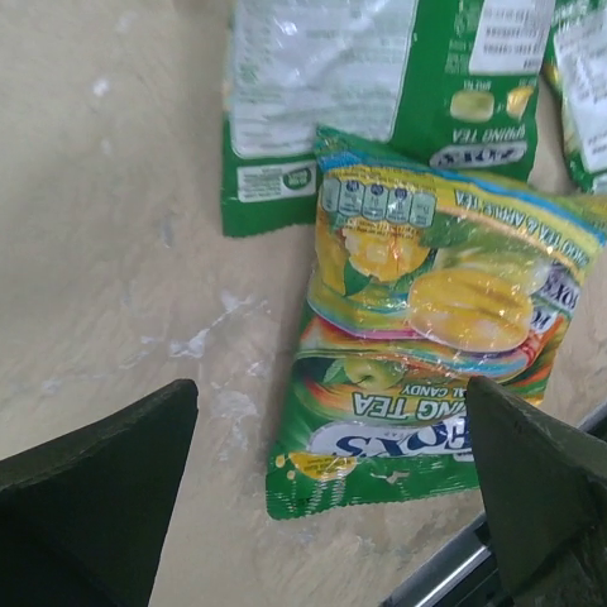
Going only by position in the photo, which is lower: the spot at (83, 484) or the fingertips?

the spot at (83, 484)

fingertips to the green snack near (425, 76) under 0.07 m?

no

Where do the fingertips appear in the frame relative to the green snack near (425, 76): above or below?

below

